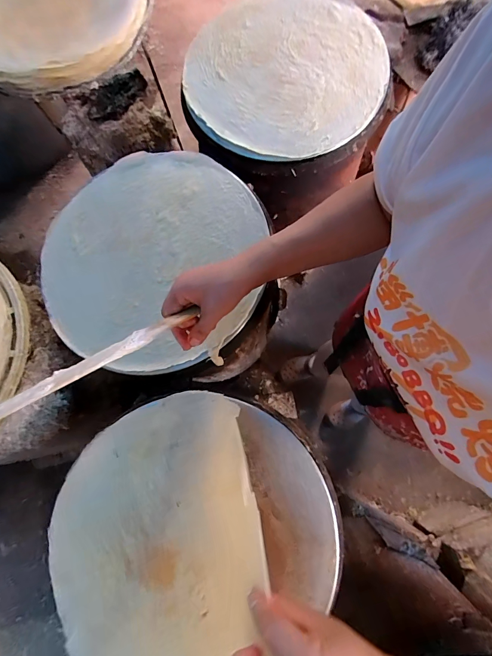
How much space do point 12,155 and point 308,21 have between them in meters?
1.60

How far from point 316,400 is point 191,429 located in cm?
95.3

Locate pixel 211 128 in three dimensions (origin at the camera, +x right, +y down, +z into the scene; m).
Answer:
(-0.062, -0.361, 0.626)

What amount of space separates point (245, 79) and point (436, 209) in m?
0.57

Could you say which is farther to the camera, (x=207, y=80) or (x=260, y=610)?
(x=207, y=80)

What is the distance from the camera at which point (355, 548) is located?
0.71 metres

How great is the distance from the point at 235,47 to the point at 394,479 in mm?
1382

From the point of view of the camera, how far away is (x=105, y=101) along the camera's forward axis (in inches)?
35.76

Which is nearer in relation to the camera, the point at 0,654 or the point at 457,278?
the point at 457,278

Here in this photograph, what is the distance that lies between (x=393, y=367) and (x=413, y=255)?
11.0 centimetres

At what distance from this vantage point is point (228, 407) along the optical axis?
436mm

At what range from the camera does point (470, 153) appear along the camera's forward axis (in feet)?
0.69

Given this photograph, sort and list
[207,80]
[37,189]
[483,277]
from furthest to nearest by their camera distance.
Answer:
[37,189]
[207,80]
[483,277]

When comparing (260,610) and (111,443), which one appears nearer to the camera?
(260,610)

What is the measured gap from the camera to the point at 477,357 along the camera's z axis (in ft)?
0.79

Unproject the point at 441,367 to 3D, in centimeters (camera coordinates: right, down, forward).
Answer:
(15.3, 3.2, 26.1)

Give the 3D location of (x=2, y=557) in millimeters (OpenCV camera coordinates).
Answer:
(-548, 519, 767)

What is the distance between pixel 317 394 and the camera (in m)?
1.35

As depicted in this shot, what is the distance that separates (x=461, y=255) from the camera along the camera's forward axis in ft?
0.76

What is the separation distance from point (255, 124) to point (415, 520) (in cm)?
133.1

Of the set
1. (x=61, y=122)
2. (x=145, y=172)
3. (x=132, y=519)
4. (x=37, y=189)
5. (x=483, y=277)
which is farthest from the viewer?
(x=37, y=189)

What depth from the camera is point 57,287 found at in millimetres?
550

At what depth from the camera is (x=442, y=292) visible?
25.7cm
